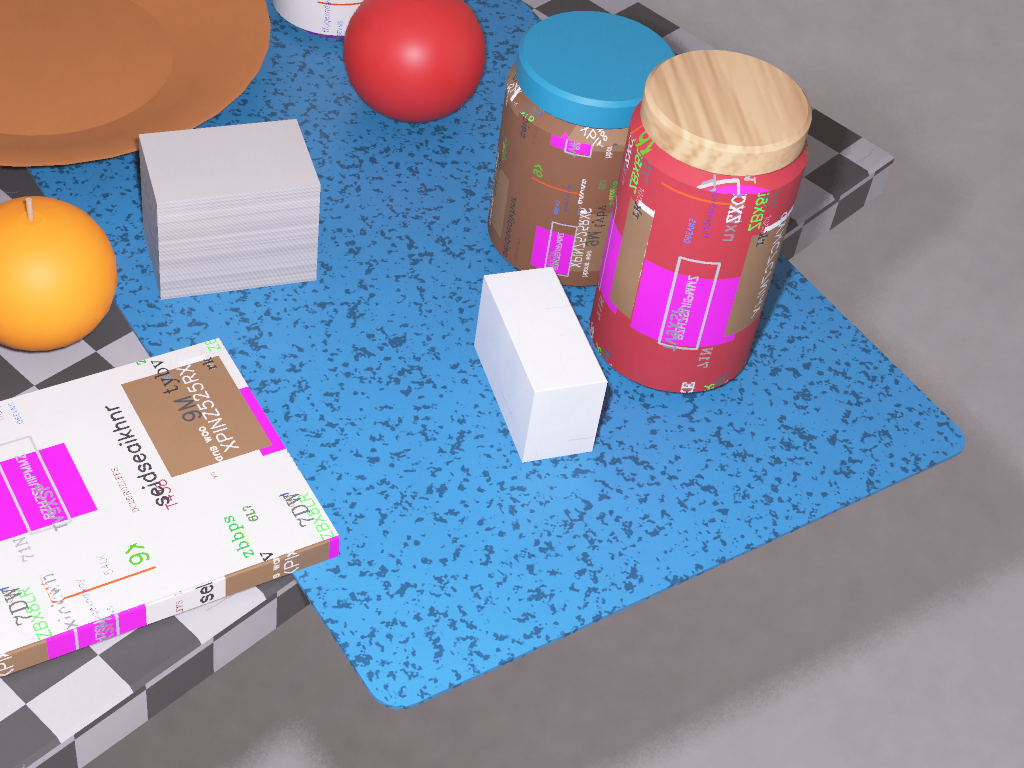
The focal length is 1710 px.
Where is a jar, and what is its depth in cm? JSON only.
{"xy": [699, 219], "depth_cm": 68.5}
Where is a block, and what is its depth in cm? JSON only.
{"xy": [229, 207], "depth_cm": 74.1}
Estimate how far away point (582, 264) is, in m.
0.79
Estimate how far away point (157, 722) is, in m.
1.50
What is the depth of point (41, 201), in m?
0.72
